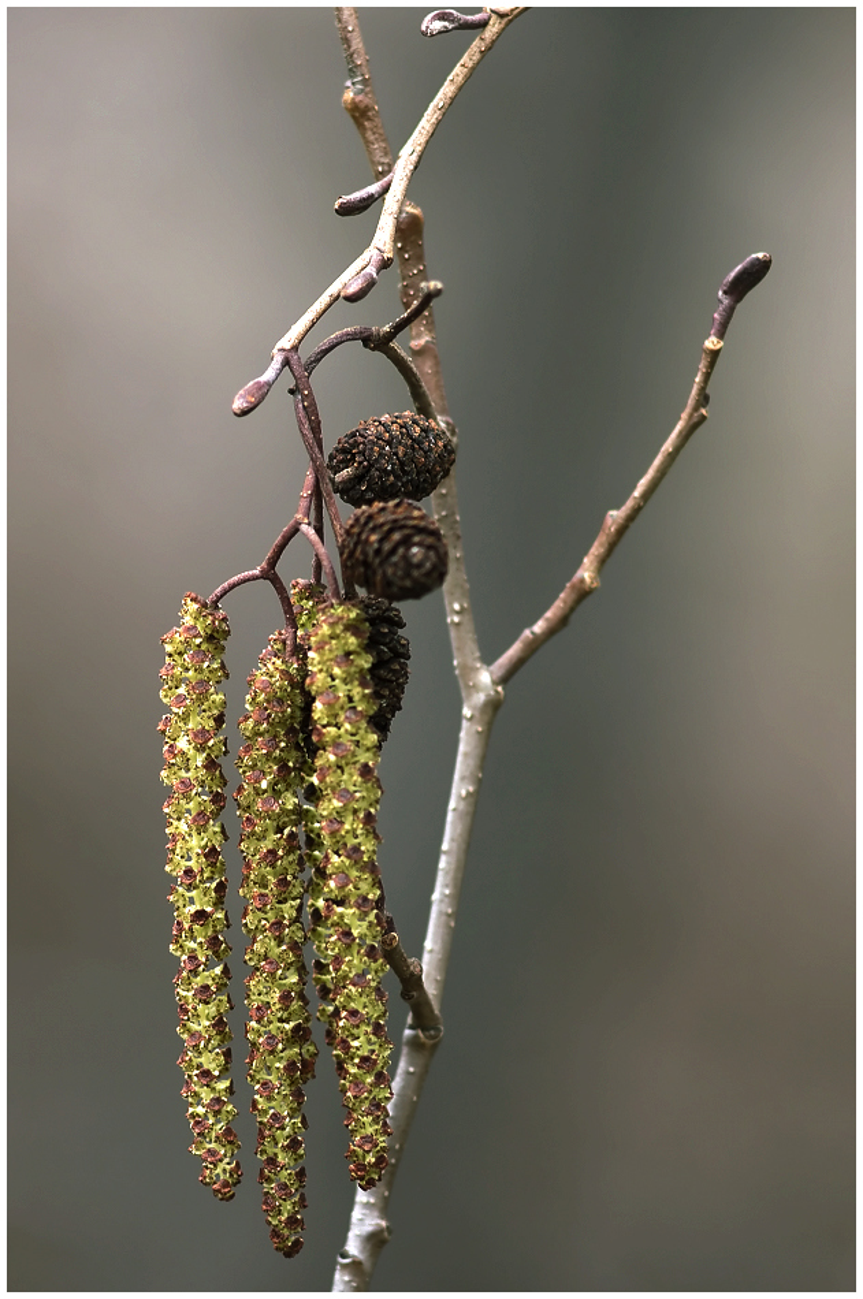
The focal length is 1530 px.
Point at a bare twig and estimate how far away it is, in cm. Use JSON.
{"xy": [643, 487], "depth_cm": 21.1}
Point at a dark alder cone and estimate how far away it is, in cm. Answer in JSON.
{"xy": [386, 659], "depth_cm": 15.2}
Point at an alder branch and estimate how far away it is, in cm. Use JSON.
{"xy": [467, 678], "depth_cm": 22.5}
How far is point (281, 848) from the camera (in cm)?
14.5
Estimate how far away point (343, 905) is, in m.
0.139
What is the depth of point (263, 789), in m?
0.144
